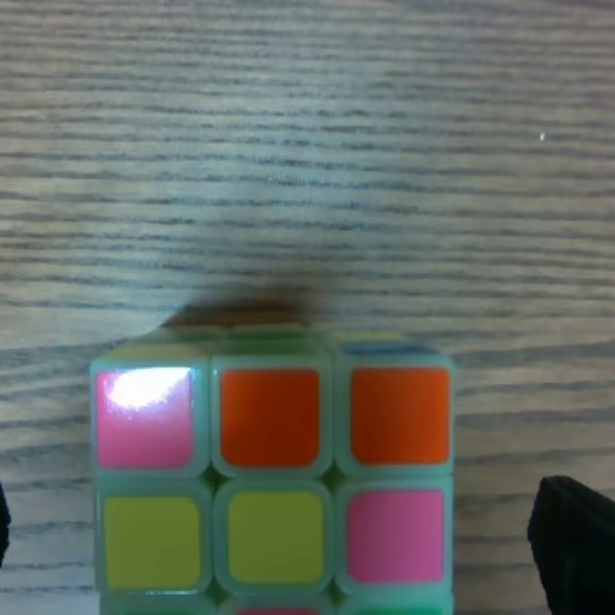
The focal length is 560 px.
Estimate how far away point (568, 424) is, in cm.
14.0
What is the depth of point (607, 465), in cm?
14.1
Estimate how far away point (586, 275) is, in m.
0.138
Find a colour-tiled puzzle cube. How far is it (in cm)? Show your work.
Position in the image: (274, 434)
Edges: (94, 469), (451, 469)
Size in the image = 451 - 94 = 357 px
True size ≈ 5.4 cm
Distance from the camera = focal length × true size / size in the image = 560 × 5.4 / 357 = 8.5 cm
